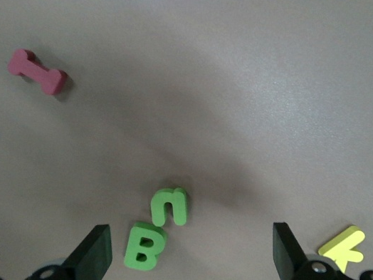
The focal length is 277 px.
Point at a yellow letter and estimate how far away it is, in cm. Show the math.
Pixel: (343, 248)
Endpoints: (336, 235), (355, 262)
Size in pixels = sqrt((355 - 336)^2 + (262 - 235)^2) = 33 px
Actual size ≈ 2.1 cm
Distance from the camera = focal length * actual size / size in pixels = 277 * 2.1 / 33 = 17.6 cm
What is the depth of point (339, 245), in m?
0.186
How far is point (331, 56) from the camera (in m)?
0.178
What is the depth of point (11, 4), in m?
0.172
